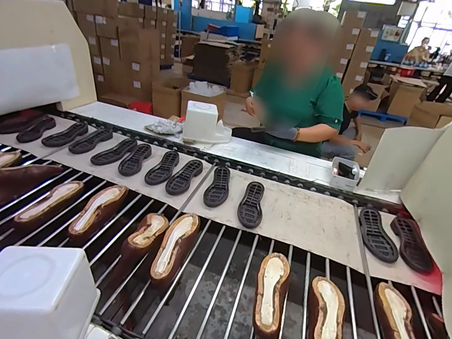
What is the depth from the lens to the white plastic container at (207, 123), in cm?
133.3
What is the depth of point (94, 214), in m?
0.788
